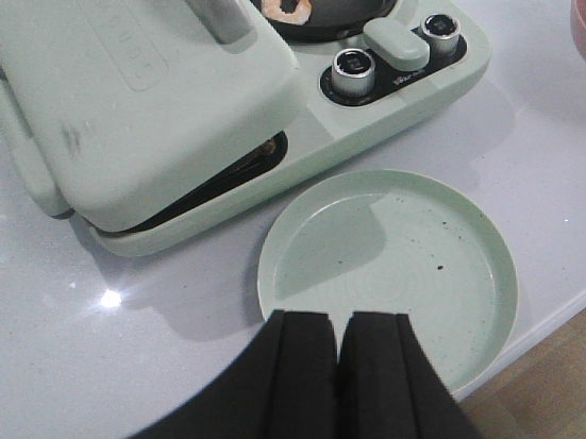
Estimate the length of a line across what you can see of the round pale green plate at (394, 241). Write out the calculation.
Physical span: about 18.3 cm
Edge pixels: (277, 219), (515, 315)
Span in the image = sqrt((515 - 277)^2 + (315 - 219)^2) = 257 px
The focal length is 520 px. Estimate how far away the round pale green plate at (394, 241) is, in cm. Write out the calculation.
Distance from the camera = focal length * physical span / span in the image = 520 * 18.3 / 257 = 37.0 cm
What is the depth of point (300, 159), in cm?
37.6
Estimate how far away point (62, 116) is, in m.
0.325
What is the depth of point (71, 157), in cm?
31.1
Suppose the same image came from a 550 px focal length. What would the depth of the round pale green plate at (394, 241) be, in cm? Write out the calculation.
Distance from the camera = focal length * physical span / span in the image = 550 * 18.3 / 257 = 39.2 cm
